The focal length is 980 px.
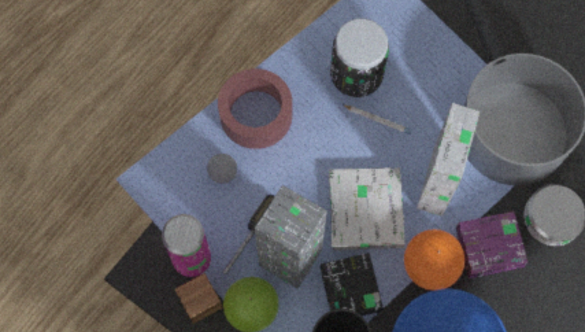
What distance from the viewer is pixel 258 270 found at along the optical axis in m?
1.376

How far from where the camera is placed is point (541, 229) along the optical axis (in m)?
1.362

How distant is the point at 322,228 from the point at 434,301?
0.676 feet

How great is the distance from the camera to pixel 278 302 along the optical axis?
132.2cm

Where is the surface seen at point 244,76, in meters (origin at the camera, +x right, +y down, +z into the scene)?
(-0.069, -0.129, 1.419)

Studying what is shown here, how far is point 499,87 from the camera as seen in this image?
1464 millimetres

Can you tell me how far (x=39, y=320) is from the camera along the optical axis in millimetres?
2122

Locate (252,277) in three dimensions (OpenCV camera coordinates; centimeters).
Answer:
(-5.3, 14.9, 132.0)

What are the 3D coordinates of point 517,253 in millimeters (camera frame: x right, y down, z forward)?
(312, 121, 1354)

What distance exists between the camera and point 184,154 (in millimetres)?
1431

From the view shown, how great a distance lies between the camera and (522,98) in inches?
57.40

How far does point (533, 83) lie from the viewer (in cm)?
144.9

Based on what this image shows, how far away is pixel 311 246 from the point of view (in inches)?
49.09
